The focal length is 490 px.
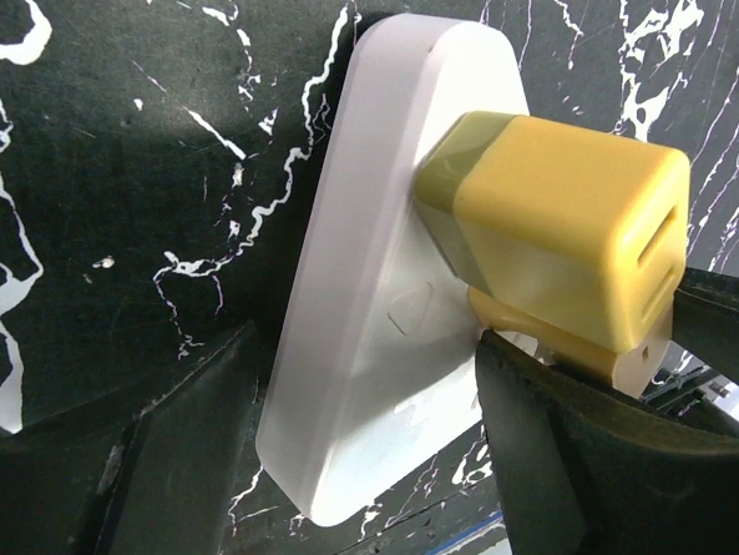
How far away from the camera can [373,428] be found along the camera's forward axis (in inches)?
5.30

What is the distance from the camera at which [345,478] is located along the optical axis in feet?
0.45

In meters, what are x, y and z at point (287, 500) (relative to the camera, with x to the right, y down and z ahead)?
(-0.036, 0.099, 0.216)

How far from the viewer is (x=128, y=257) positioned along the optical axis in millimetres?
120

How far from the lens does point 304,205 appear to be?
5.42 inches

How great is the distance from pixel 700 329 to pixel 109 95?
0.488 ft

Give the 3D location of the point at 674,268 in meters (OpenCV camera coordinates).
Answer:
(0.061, -0.002, 0.097)

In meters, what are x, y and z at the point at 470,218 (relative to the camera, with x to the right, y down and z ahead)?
(0.019, -0.011, 0.093)

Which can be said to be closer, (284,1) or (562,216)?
(562,216)

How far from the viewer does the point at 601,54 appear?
16.6cm

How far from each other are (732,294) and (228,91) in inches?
4.89

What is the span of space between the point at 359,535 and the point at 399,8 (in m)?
0.26

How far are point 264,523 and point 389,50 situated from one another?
0.20 metres

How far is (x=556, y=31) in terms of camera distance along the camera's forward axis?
0.15 m

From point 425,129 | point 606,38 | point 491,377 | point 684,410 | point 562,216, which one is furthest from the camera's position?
point 684,410

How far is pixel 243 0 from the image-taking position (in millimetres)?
102

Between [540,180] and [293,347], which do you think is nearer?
[540,180]

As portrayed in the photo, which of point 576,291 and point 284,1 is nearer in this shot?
point 576,291

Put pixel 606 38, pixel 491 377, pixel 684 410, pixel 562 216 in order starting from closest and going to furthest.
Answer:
pixel 562 216, pixel 491 377, pixel 606 38, pixel 684 410

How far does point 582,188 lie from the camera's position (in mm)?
81

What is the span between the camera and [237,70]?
0.11 metres

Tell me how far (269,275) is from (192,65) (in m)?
0.06

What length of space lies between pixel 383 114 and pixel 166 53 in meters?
0.05
